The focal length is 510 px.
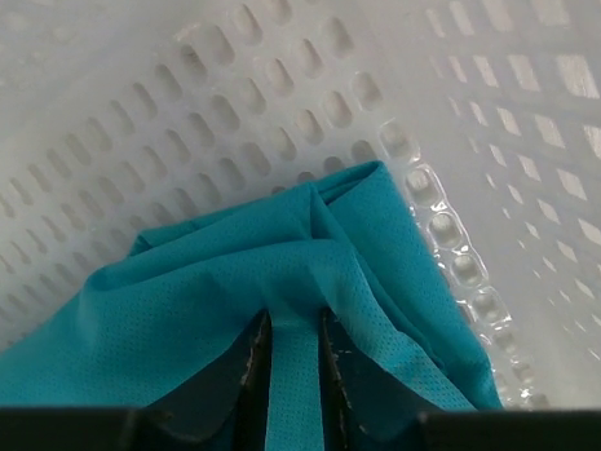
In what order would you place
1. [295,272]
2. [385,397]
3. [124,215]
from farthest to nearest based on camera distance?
1. [124,215]
2. [295,272]
3. [385,397]

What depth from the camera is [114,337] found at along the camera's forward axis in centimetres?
14.3

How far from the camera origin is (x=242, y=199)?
158 millimetres

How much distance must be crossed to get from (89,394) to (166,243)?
5.0cm

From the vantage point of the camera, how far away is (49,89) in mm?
150

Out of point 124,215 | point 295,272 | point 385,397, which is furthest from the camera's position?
point 124,215

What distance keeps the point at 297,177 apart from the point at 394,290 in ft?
0.146

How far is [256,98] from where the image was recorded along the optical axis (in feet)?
0.471

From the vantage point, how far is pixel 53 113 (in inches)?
6.02

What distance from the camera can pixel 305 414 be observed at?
0.498 feet

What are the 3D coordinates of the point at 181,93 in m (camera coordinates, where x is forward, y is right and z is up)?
(0.145, -0.034, 0.037)

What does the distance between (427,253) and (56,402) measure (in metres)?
0.120

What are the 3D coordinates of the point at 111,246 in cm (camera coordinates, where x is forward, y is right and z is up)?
(17.1, -6.5, -0.7)

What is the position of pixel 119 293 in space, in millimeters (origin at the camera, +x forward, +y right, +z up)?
(145, -53, -20)

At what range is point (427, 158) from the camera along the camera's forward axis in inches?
5.73

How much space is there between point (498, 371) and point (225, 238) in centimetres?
10.8

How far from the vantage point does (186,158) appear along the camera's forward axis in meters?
0.154

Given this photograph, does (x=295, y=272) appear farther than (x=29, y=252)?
No

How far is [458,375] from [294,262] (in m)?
0.069

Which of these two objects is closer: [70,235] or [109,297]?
[109,297]

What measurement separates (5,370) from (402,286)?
12.6cm

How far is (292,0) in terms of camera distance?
0.431 feet

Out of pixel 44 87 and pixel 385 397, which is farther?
pixel 44 87
